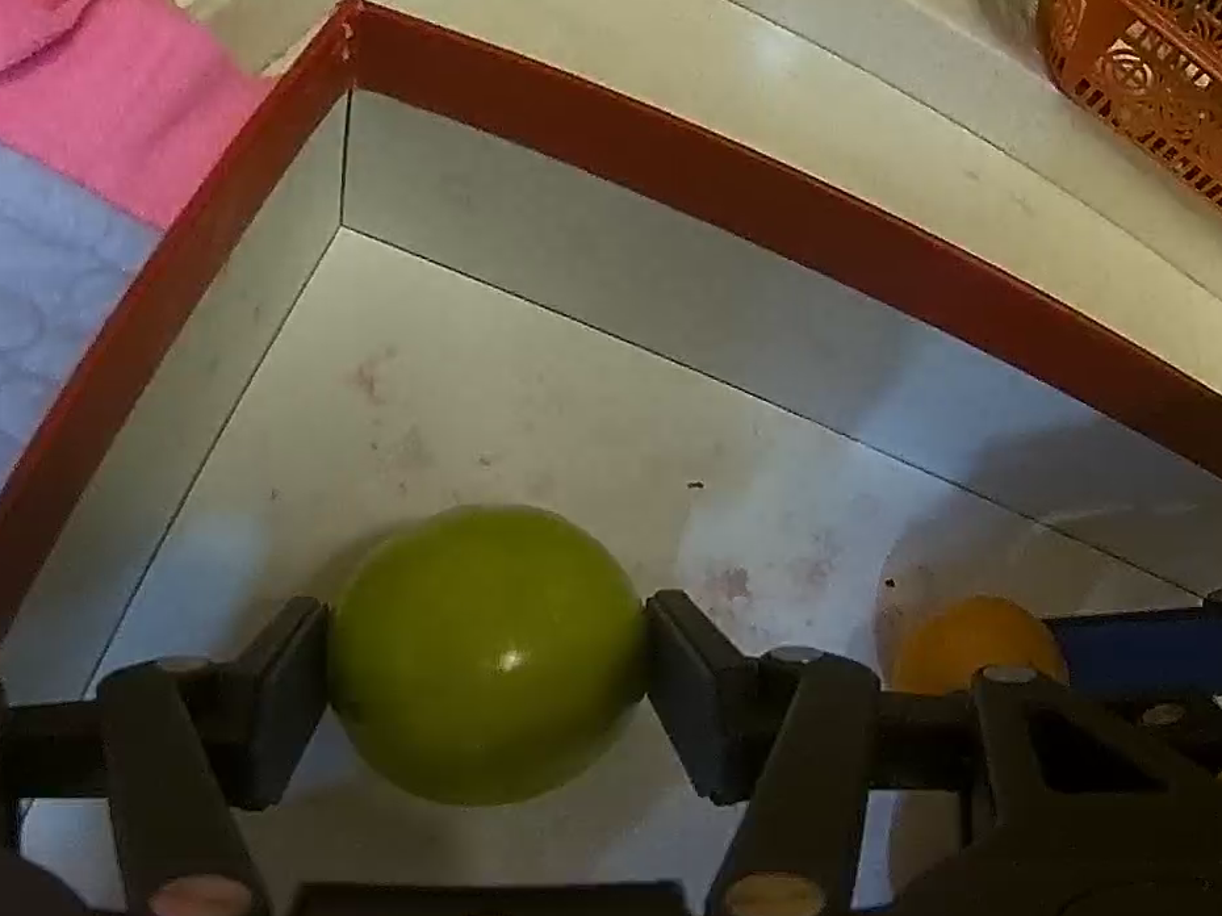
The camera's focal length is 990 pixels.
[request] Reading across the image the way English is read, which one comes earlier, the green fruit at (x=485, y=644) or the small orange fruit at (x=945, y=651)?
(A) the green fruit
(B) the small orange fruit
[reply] (A)
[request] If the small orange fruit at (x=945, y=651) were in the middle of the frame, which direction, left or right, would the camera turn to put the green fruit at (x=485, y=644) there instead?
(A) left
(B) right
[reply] (A)
